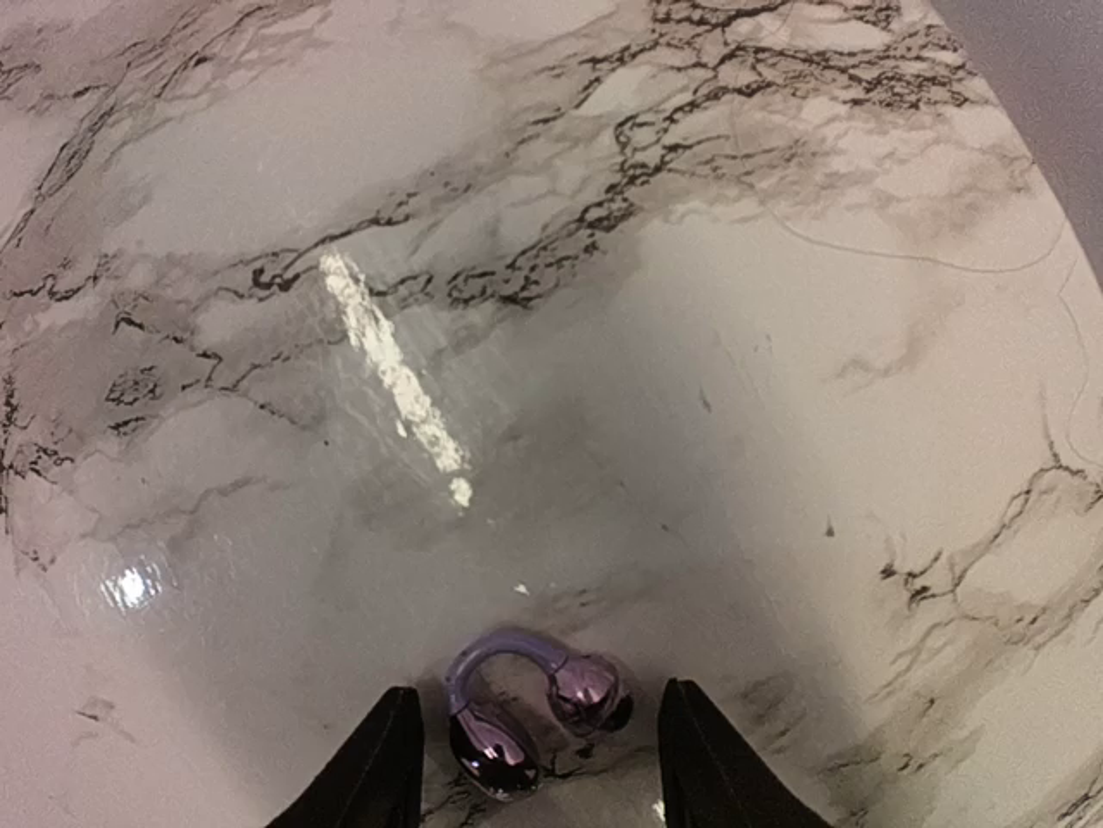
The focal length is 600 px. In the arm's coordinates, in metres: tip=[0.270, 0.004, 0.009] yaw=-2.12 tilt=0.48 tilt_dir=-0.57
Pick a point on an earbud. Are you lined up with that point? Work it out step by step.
Earbud: pixel (588, 694)
Spot straight below the gripper: (543, 709)
Offset right in the picture ≈ 0.007 m
Offset up in the picture ≈ 0.006 m
Picture right, in the arm's axes = (cos(yaw), sin(yaw)) = (cos(-2.12), sin(-2.12)) = (-0.522, -0.853)
Picture up, in the arm's axes = (-sin(yaw), cos(yaw)) = (0.853, -0.522)
Move = offset right × picture right + offset up × picture up = 0.007 × (-0.522, -0.853) + 0.006 × (0.853, -0.522) = (0.001, -0.009) m
New position = tip + move = (0.270, 0.004) + (0.001, -0.009) = (0.271, -0.005) m
Length of the move = √(0.001² + (-0.009)²) = 0.009 m
Lined up (within 0.02 m)? 0.009 < 0.02, so yes
